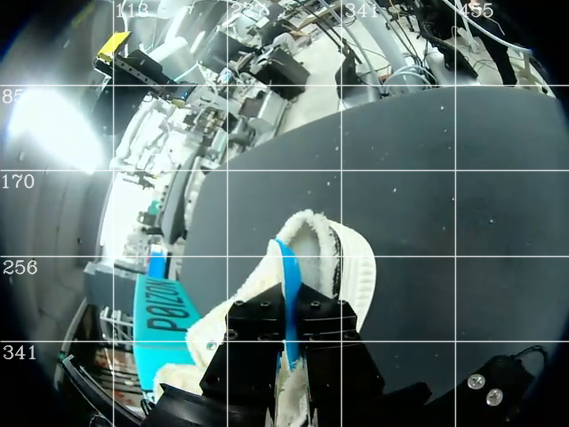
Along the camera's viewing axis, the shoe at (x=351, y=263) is 11 cm out.
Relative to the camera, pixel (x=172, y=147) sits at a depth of 331 cm.
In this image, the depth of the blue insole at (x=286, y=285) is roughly 10 cm.
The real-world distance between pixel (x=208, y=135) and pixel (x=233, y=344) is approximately 389 cm.
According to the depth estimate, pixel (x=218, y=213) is 40 cm from the camera.
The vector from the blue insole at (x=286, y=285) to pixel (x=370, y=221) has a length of 9 cm.
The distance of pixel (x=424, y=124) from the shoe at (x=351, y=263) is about 14 cm.
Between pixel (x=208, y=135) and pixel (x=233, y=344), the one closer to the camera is pixel (x=233, y=344).
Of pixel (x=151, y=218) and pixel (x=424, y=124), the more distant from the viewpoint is pixel (x=151, y=218).
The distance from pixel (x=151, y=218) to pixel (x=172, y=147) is 187 cm.
